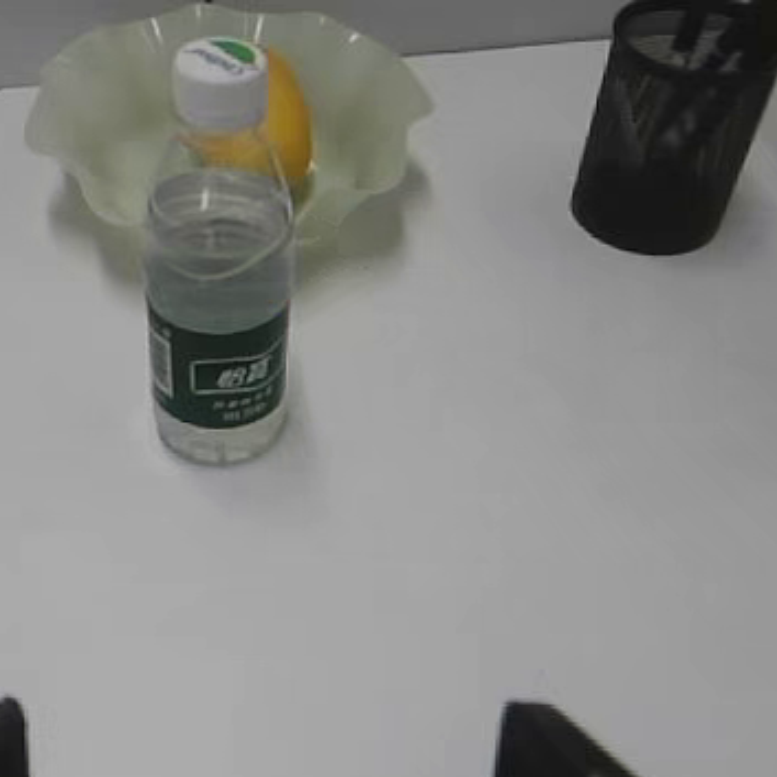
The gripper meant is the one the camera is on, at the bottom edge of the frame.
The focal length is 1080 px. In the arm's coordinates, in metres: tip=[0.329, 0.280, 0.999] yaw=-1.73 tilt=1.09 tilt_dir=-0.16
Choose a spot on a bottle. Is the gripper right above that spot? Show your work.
Bottle: at (221, 203)
Going straight down, the gripper lands: below the picture
Offset right in the picture ≈ -0.008 m
Offset up in the picture ≈ 0.277 m
Picture right, in the arm's axes = (cos(yaw), sin(yaw)) = (cos(-1.73), sin(-1.73)) = (-0.159, -0.987)
Picture up, in the arm's axes = (-sin(yaw), cos(yaw)) = (0.987, -0.159)
Move = offset right * picture right + offset up * picture up = -0.008 * (-0.159, -0.987) + 0.277 * (0.987, -0.159) = (0.275, -0.036) m
Goal = tip + move = (0.329, 0.280) + (0.275, -0.036) = (0.604, 0.244) m
Length of the move = sqrt(0.275^2 + (-0.036)^2) = 0.277 m
Lined up (within 0.02 m)? 0.277 >= 0.02, so no
